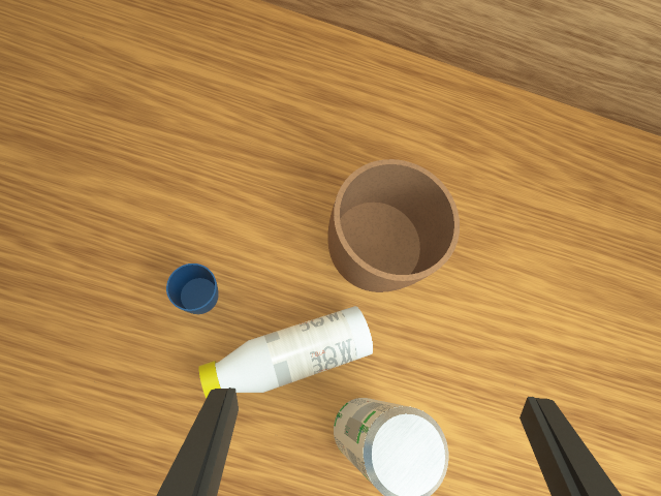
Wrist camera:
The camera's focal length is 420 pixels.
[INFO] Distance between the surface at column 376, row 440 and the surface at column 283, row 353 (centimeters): 11.7
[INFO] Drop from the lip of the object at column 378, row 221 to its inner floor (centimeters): 7.4
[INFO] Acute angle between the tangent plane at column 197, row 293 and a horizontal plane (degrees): 0
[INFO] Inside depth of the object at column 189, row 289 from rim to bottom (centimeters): 3.9
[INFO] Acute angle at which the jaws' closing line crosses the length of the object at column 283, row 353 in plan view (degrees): 20
